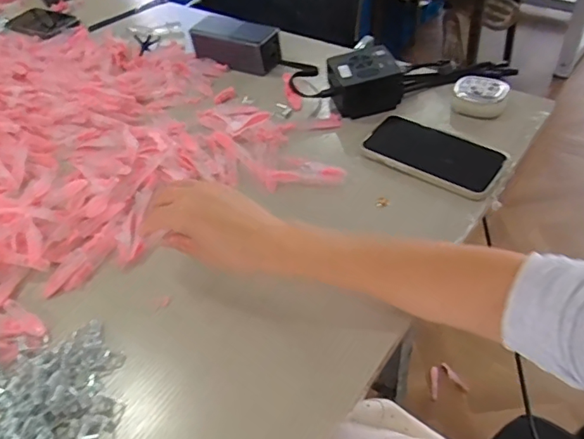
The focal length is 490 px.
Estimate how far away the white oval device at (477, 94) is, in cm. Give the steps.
Opposite edges: (452, 97), (507, 97)
True span across the view ≈ 6.5 cm
Span in pixels = 507 - 452 = 55 px
Depth = focal length · true span / span in pixels = 490 · 6.5 / 55 = 57.9 cm
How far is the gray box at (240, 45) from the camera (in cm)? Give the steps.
Opposite edges: (189, 34), (281, 54)
True span across the view ≈ 13.5 cm
Span in pixels = √((281 - 189)² + (54 - 34)²) = 94 px
Depth = focal length · true span / span in pixels = 490 · 13.5 / 94 = 70.4 cm
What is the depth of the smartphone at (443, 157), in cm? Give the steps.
Opposite edges: (371, 132), (499, 179)
True span across the view ≈ 14.8 cm
Span in pixels = √((499 - 371)² + (179 - 132)²) = 136 px
Depth = focal length · true span / span in pixels = 490 · 14.8 / 136 = 53.3 cm
